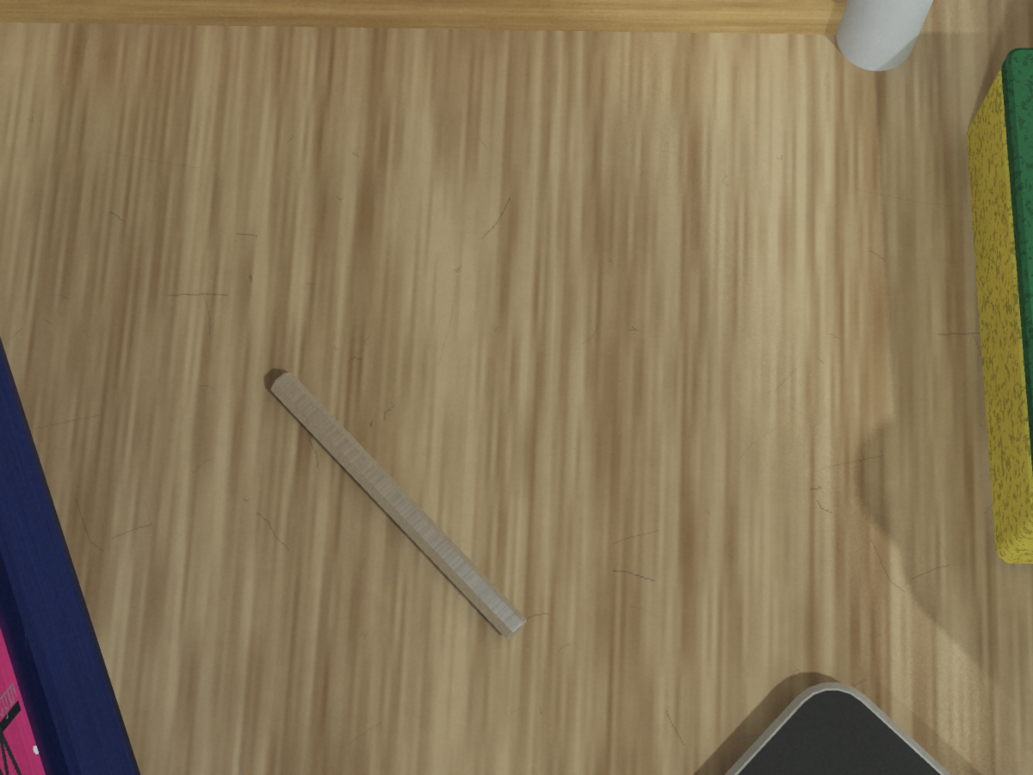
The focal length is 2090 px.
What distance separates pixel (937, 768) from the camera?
17.0 inches
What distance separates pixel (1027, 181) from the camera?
17.2 inches
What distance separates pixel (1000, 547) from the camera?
17.7 inches
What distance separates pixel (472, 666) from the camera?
17.5 inches
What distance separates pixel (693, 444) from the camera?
18.1 inches
